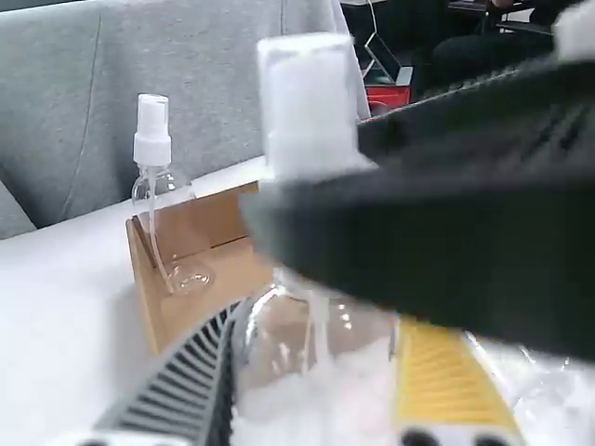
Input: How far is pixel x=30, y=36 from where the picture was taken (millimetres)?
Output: Around 389 mm.
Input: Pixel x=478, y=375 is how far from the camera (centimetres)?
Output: Around 8.7 cm.
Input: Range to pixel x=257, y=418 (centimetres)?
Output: Around 9.7 cm.
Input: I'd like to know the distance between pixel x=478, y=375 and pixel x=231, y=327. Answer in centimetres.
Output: Around 5.6 cm.
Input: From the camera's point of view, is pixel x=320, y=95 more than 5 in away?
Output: No.
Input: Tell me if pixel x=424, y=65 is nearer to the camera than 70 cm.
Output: No.
